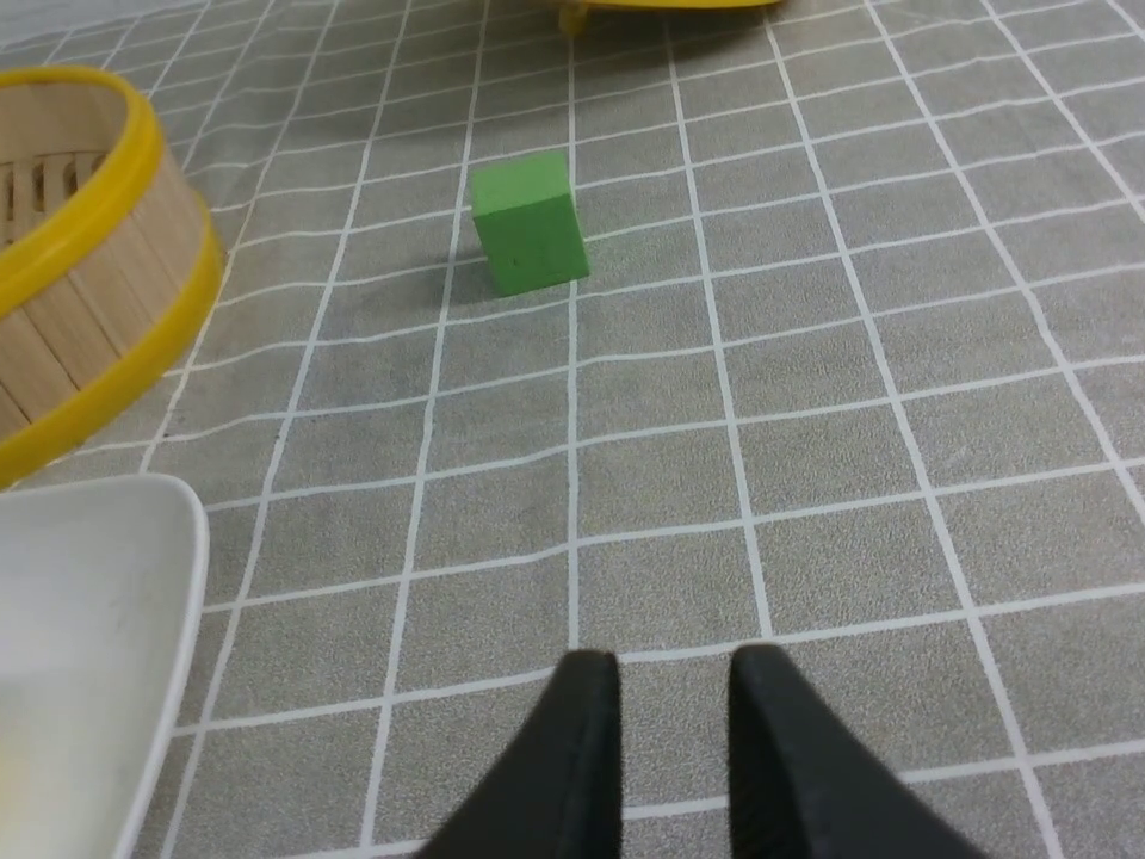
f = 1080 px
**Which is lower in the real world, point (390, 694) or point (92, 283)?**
point (390, 694)

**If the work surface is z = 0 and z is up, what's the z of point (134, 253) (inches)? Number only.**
1.7

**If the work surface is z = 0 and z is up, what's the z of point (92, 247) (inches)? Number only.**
2.2

